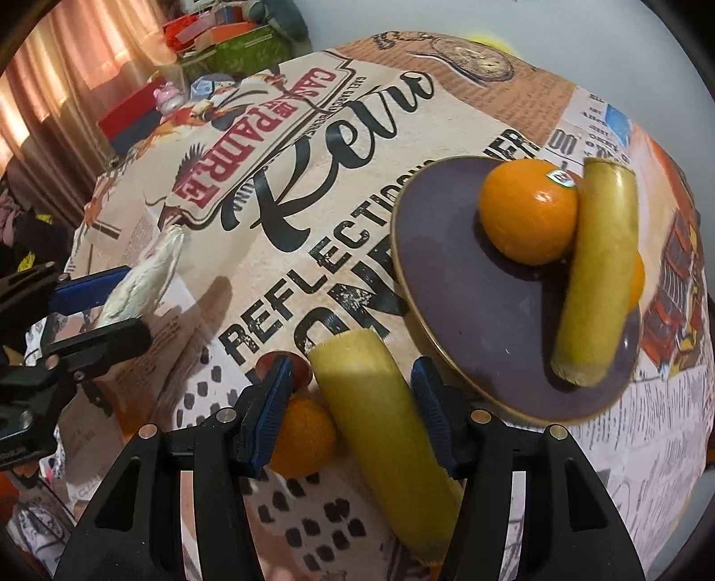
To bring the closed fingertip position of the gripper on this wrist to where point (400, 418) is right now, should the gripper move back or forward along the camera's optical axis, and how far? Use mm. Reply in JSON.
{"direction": "back", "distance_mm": 32}

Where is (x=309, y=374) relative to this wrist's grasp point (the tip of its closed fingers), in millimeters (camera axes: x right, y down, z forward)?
(-20, 2, 1)

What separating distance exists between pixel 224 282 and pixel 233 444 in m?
0.120

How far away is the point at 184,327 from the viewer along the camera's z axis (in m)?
0.154

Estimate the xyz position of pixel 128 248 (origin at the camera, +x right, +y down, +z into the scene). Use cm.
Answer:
(-22.6, -4.8, 21.3)

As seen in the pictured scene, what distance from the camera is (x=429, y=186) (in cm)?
16.1

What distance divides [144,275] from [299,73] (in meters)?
0.321

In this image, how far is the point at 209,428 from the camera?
6.8 centimetres

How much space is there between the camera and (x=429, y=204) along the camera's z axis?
157 mm

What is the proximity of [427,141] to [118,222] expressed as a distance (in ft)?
1.093

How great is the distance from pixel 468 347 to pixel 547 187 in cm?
9.1

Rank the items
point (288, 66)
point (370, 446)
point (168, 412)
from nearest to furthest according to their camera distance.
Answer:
point (370, 446) < point (168, 412) < point (288, 66)

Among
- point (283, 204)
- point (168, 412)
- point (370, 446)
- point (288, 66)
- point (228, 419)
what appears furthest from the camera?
point (288, 66)

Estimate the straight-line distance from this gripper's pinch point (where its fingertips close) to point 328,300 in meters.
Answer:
0.042

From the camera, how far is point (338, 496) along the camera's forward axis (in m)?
0.104

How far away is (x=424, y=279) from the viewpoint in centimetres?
12.9

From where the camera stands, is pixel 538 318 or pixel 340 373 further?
pixel 538 318

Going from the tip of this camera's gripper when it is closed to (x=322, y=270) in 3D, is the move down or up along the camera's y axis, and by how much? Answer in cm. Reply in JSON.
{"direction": "up", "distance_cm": 5.1}

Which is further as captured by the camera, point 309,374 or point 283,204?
point 283,204

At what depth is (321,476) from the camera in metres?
0.110

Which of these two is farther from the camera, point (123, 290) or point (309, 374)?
point (309, 374)

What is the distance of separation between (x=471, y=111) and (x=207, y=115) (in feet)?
0.935

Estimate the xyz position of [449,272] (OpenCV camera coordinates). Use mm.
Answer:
(54, -13, 142)

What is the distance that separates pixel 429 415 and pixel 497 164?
19.1 cm

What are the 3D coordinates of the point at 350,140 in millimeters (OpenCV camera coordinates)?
(1, -131, 206)

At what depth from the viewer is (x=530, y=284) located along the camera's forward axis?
14.1cm

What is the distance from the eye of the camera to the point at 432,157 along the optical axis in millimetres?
202
